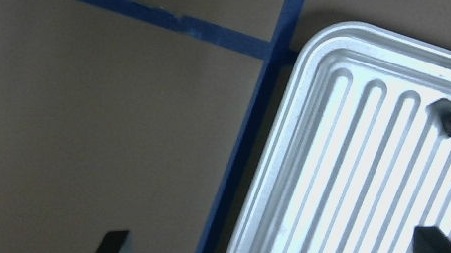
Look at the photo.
How much more forward travel do the fingers need to be level with the ribbed metal tray at column 360, row 167? (in cm) Answer: 9.4
Horizontal alignment with the ribbed metal tray at column 360, row 167 requires moving which way, left or right? Answer: right
